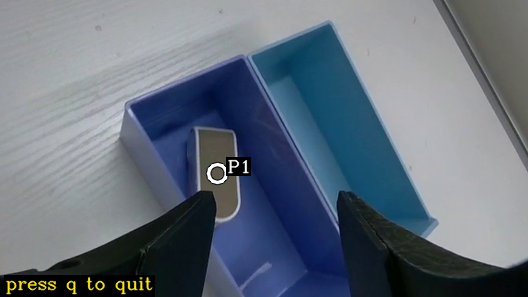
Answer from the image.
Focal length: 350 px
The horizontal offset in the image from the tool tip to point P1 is 0.038 m left.
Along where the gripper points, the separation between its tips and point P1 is 0.049 m.
